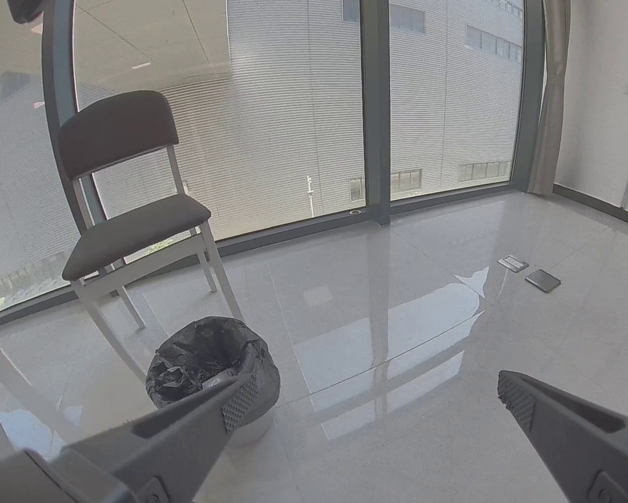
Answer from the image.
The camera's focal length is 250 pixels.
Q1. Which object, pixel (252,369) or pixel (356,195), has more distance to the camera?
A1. Looks like pixel (356,195).

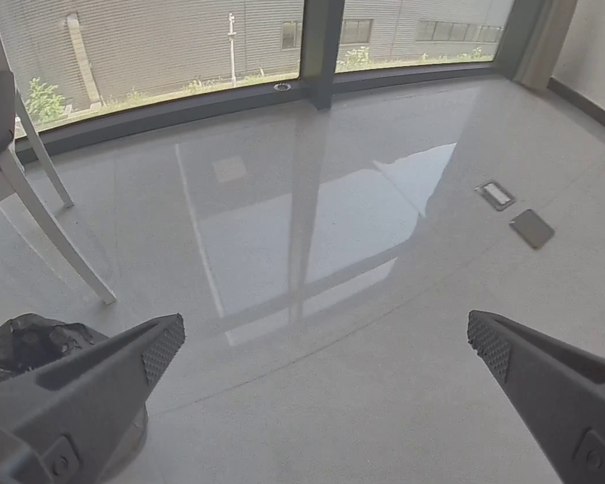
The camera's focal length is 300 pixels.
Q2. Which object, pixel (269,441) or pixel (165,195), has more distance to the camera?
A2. Looks like pixel (165,195).

